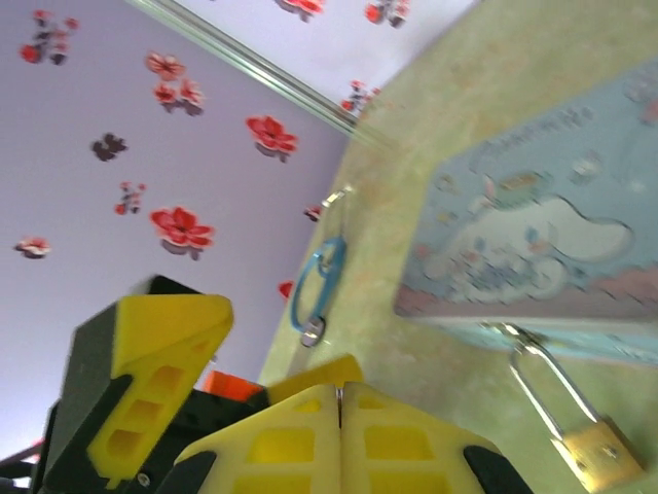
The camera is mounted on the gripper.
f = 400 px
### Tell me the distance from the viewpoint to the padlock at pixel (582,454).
Roughly 19.1 cm.

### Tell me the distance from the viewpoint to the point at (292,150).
Roughly 87.1 cm.

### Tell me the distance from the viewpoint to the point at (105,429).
Roughly 11.8 cm.

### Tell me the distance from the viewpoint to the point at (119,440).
Roughly 12.5 cm.

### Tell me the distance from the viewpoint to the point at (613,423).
Roughly 19.6 cm.

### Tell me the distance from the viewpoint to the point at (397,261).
Roughly 45.8 cm.

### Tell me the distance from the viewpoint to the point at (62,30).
Roughly 70.7 cm.

